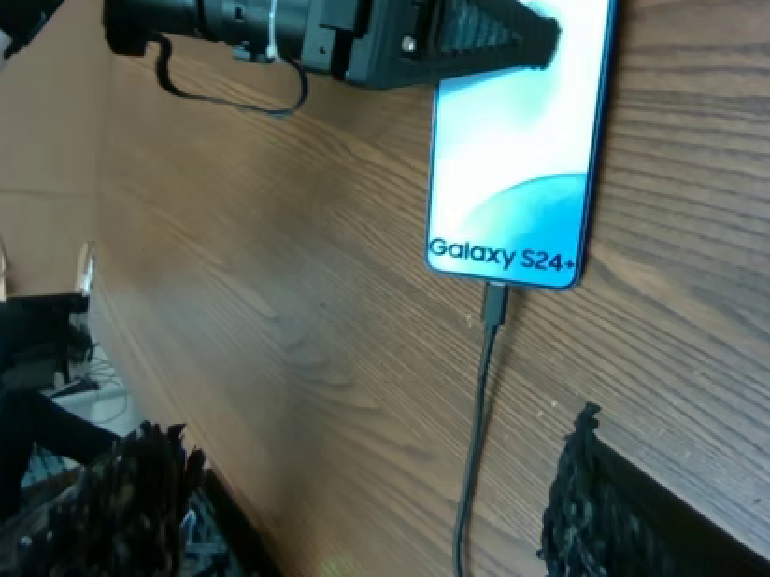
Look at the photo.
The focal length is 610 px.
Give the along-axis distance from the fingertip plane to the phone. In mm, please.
Around 216 millimeters.
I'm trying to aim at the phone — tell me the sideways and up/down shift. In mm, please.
Right: 66 millimeters; up: 1 millimeter.
